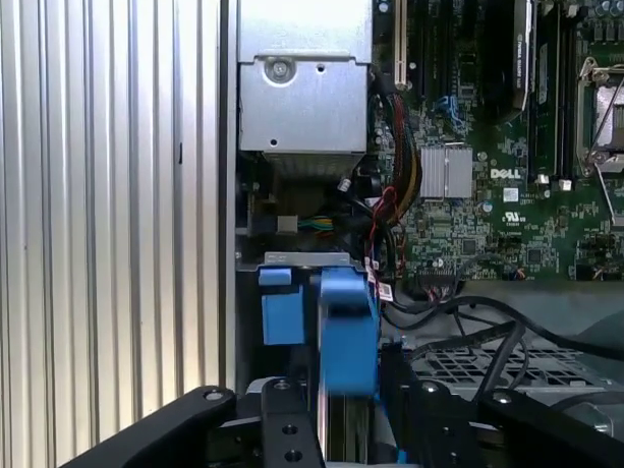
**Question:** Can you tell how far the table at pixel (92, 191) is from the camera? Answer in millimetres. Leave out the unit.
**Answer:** 353

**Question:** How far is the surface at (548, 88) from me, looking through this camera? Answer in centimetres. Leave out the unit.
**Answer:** 32.8

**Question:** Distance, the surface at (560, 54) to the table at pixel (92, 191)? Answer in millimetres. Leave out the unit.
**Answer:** 417

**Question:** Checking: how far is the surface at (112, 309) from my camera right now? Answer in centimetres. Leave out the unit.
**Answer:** 35.5

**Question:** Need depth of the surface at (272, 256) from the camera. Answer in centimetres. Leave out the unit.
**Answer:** 20.9

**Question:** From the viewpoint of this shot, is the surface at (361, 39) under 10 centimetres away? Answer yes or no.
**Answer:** no

